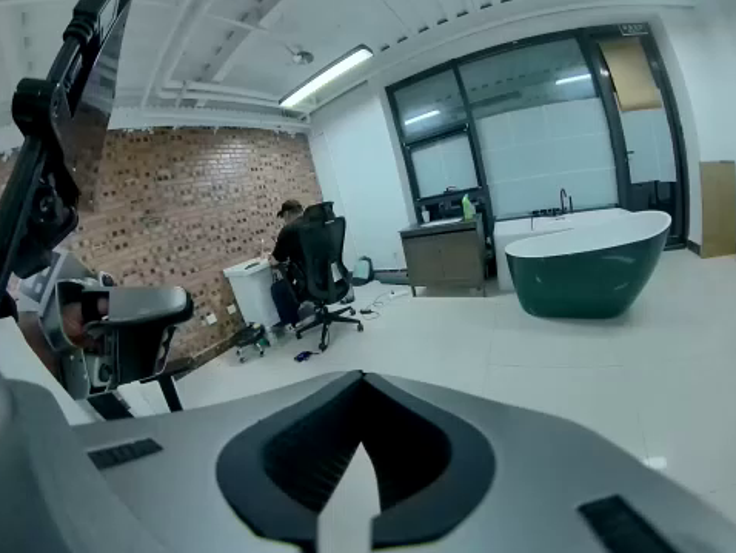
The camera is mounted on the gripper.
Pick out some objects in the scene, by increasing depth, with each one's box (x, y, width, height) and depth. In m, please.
1. black office chair: [296, 202, 67, 149], 1.771 m
2. grey cabinet: [400, 217, 85, 77], 2.169 m

